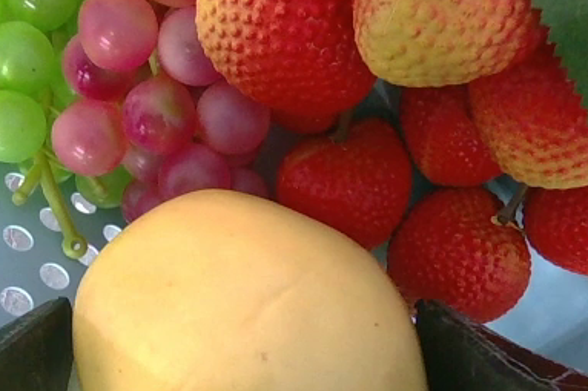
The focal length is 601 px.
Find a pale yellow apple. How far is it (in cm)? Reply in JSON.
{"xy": [249, 331], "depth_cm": 10.3}
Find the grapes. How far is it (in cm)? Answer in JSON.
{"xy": [65, 37], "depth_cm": 15.4}
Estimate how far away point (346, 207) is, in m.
0.15
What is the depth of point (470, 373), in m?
0.11
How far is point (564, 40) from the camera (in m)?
0.09
